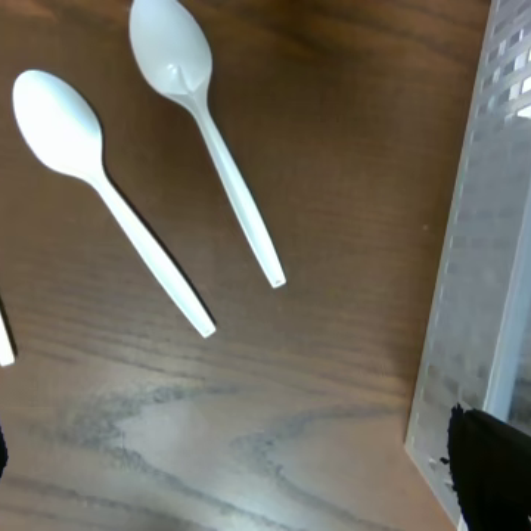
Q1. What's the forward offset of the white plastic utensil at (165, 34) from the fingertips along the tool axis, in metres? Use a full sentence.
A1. The white plastic utensil at (165, 34) lies ahead of the gripper tips, along the gripper axis, by 0.204 m.

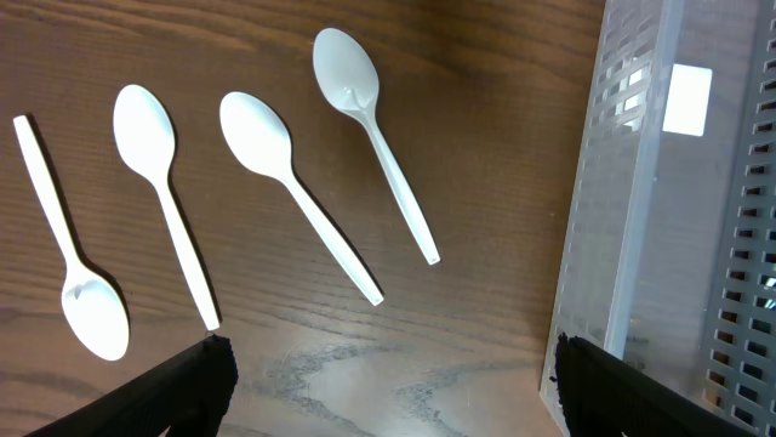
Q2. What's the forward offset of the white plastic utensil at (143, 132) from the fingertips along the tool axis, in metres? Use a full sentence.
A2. The white plastic utensil at (143, 132) lies ahead of the gripper tips, along the gripper axis, by 0.182 m.

